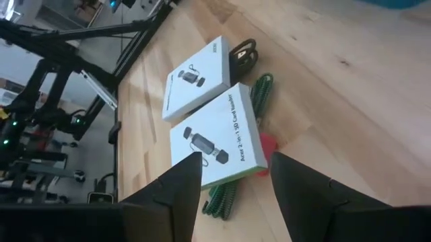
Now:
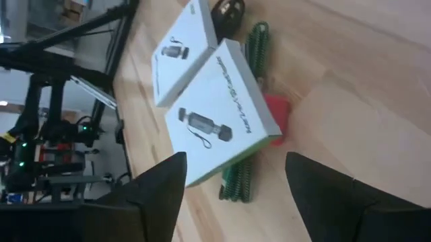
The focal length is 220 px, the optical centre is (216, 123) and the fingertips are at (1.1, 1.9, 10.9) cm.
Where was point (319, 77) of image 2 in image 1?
[305, 130]
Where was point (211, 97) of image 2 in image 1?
[216, 125]
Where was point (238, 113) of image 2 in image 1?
[236, 143]
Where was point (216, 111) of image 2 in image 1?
[218, 137]
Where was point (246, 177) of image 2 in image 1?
[230, 197]
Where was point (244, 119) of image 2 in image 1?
[241, 149]
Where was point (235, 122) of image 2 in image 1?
[232, 149]
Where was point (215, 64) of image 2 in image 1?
[226, 99]
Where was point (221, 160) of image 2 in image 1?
[213, 178]
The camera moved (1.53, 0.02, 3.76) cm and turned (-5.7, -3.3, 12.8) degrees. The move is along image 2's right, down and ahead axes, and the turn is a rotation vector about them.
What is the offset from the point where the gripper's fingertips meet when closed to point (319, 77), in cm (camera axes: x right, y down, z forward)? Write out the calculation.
In image 1: (305, 130)
Lens distortion: small
With the camera's turn undone = (305, 130) rotated by (5.7, 3.3, -12.8) degrees = (317, 86)
Shift in y = 86 - 77 = 9 px, too small to triangulate
Depth by eye ≈ 16.7 cm
Right of the camera = (x - centre x) * depth / focal length = (319 - 216) * 16.7 / 220 = 7.8 cm
Down from the camera = (y - centre y) * depth / focal length = (77 - 123) * 16.7 / 220 = -3.5 cm
Offset = (right, down, depth) - fingertips = (7.8, -3.5, 16.7) - (1.1, 1.9, 10.9) = (6.7, -5.4, 5.8) cm
Between the fingers? no
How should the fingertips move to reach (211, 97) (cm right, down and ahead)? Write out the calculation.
In image 1: (216, 125)
Lens distortion: small
With the camera's turn undone = (216, 125) rotated by (5.7, 3.3, -12.8) degrees = (227, 102)
Shift in x = 227 - 211 = 16 px
Pixels from centre = 227 - 216 = 11 px
Depth = (focal length * move right - pixels from centre * move ahead) / shift = (220 * 1.53 - 11 * 3.76) / 16 = (336.6 - 41.36) / 16 = 295.24 / 16 = 18.5 cm
Right of the camera = (x - centre x) * depth / focal length = (211 - 216) * 18.5 / 220 = -0.4 cm
Down from the camera = (y - centre y) * depth / focal length = (97 - 123) * 18.5 / 220 = -2.2 cm
Offset = (right, down, depth) - fingertips = (-0.4, -2.2, 18.5) - (1.1, 1.9, 10.9) = (-1.5, -4.1, 7.6) cm
Between the fingers? no
